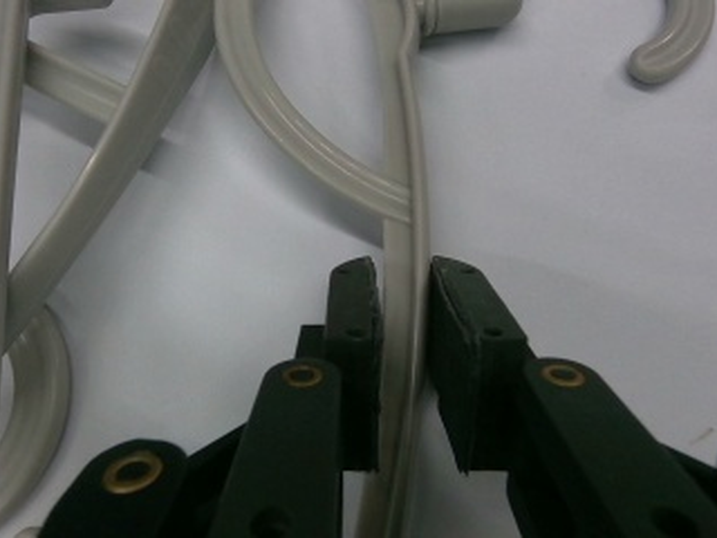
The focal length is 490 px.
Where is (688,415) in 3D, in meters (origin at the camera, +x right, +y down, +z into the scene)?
(0.070, 0.031, 0.102)

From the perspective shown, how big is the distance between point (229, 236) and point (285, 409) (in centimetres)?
7.0

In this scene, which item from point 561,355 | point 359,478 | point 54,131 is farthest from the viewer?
point 54,131

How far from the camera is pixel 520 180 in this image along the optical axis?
12.2 centimetres

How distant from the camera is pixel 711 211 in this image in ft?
0.381

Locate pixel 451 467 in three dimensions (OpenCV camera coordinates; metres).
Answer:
(0.017, 0.035, 0.087)

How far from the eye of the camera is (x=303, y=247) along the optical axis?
120 mm

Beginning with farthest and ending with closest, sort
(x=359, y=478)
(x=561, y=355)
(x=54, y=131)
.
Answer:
(x=54, y=131) > (x=561, y=355) > (x=359, y=478)

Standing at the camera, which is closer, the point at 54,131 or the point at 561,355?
the point at 561,355

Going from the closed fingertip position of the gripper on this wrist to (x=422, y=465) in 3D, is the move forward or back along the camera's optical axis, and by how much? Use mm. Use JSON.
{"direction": "back", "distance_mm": 26}

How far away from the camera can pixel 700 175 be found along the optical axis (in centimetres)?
11.9

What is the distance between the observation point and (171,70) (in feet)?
0.328

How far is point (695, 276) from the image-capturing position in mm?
112

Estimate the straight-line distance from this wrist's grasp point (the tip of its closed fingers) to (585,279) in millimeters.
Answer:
44

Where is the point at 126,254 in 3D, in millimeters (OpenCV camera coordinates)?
(-58, -4, 122)

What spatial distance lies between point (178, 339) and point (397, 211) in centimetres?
6.1

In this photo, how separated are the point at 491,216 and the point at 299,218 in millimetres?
48

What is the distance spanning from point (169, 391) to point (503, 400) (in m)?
0.076

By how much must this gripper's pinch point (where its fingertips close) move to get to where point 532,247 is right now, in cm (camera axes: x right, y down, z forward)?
(3.2, -1.1, 0.4)

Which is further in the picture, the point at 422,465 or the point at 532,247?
the point at 532,247

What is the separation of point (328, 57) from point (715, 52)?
105 mm

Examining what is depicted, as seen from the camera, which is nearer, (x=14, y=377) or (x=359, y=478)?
(x=359, y=478)

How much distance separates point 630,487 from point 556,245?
75 mm

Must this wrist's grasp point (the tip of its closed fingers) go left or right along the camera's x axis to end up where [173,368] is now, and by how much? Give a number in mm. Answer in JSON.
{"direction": "left", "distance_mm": 52}

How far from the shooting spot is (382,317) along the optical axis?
0.087m

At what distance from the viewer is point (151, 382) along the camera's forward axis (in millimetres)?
112

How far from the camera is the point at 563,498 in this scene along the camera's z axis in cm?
5.5
